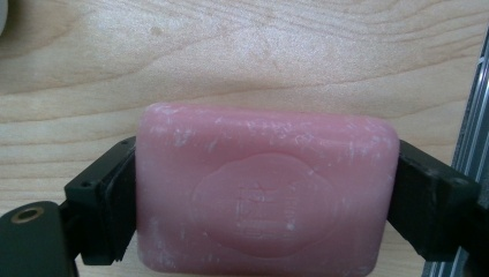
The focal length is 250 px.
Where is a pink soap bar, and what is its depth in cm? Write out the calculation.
Location: (265, 182)
Opposite edges: (138, 185), (388, 202)
Span in pixels = √((388 − 138)² + (202 − 185)²) = 251 px
Actual span ≈ 7.0 cm
Depth = focal length × actual span ÷ span in pixels = 250 × 7.0 ÷ 251 = 7.0 cm
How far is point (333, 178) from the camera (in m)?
0.066
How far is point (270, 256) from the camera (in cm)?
7.0
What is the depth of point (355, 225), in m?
0.068
